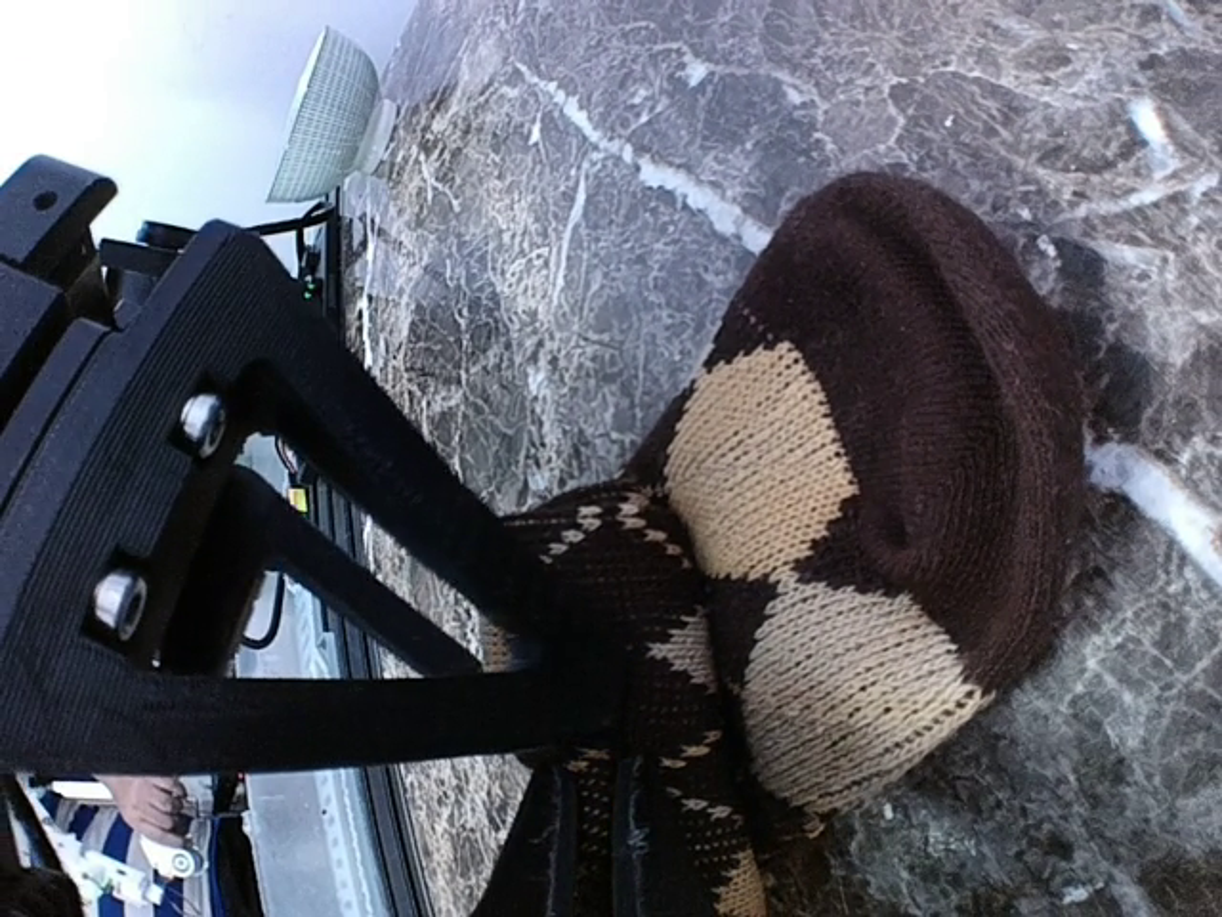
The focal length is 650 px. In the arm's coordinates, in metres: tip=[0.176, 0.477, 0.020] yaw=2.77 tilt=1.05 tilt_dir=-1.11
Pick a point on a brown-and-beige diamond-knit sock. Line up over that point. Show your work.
Brown-and-beige diamond-knit sock: pixel (860, 478)
Going straight down, the gripper lands at: (677, 769)
Offset right in the image: about 0.041 m
Offset up in the image: about 0.045 m
Image right, in the arm's axes = (cos(yaw), sin(yaw)) = (cos(2.77), sin(2.77)) = (-0.932, 0.363)
Image up, in the arm's axes = (-sin(yaw), cos(yaw)) = (-0.363, -0.932)
Move = offset right * image right + offset up * image up = 0.041 * (-0.932, 0.363) + 0.045 * (-0.363, -0.932) = (-0.055, -0.027) m
Goal = tip + move = (0.176, 0.477) + (-0.055, -0.027) = (0.121, 0.450) m
Distance to move = sqrt((-0.055)^2 + (-0.027)^2) = 0.061 m
Lined up to begin with (within 0.02 m)? 0.061 >= 0.02, so no
